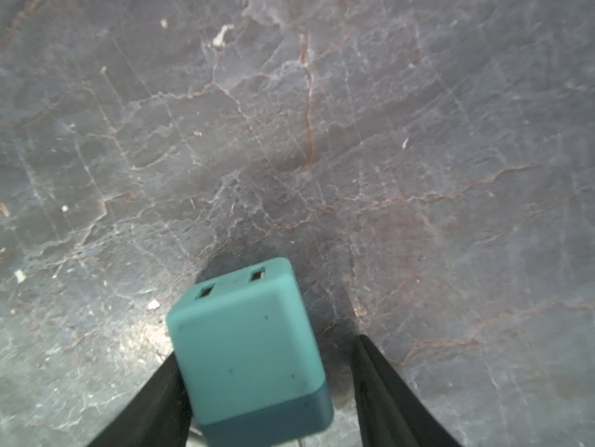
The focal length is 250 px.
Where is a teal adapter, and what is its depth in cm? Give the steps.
Location: (248, 359)
Edges: (184, 380), (315, 339)
Size in the image = √((315 − 184)² + (380 − 339)²) = 137 px
Real size ≈ 4.0 cm
Distance from the camera = focal length × real size ÷ size in the image = 250 × 4.0 ÷ 137 = 7.3 cm
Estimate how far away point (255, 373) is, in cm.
7.2
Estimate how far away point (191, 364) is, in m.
0.072
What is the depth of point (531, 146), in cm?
8.9
